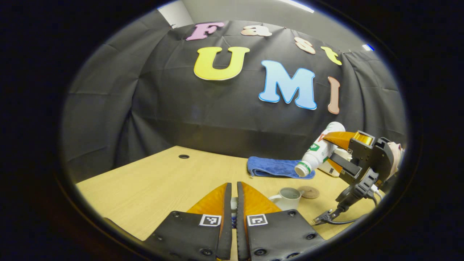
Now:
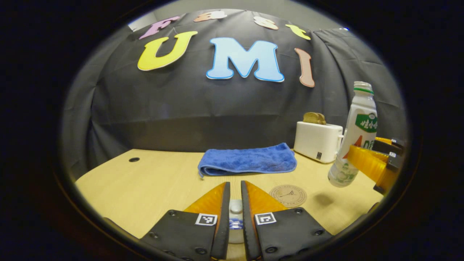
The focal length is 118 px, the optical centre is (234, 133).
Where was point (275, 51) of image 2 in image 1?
[313, 80]
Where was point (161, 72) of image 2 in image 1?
[219, 84]
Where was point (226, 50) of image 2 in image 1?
[274, 75]
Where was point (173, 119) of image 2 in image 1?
[226, 127]
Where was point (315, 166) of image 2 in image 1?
[327, 178]
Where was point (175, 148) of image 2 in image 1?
[222, 151]
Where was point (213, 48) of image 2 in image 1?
[264, 70]
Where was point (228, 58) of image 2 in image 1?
[276, 83]
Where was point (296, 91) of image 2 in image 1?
[324, 117]
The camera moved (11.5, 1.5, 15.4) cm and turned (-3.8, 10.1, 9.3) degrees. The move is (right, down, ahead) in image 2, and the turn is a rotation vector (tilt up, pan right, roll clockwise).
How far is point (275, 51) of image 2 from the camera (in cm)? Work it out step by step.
In image 1: (313, 80)
Lens distortion: too large to triangulate
Estimated depth ≈ 49.3 cm
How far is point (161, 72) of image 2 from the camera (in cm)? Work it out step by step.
In image 1: (219, 84)
Lens distortion: too large to triangulate
Estimated depth ≈ 42.9 cm
